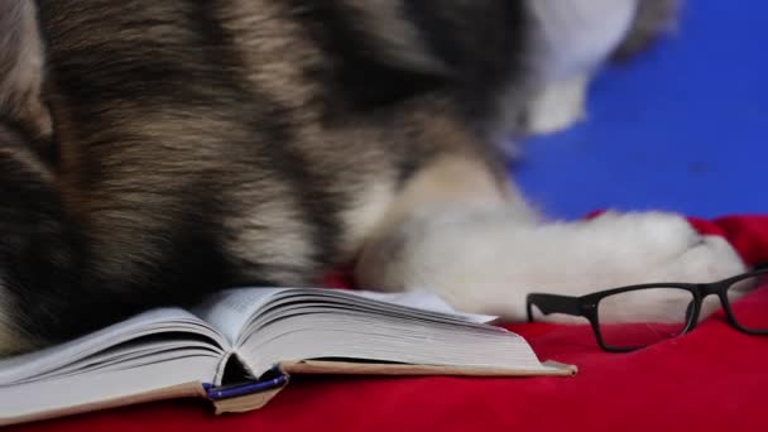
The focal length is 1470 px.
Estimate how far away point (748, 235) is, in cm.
84.1
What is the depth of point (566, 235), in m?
0.799
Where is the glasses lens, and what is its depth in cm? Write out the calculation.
Pixel: (644, 316)
Edge pixels: (600, 326), (694, 306)
Size in pixels = √((694 - 600)² + (326 - 306)²) = 96 px
Physical size ≈ 4.9 cm
Depth = focal length × physical size / size in pixels = 1470 × 4.9 / 96 = 75.0 cm
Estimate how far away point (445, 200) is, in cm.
87.7
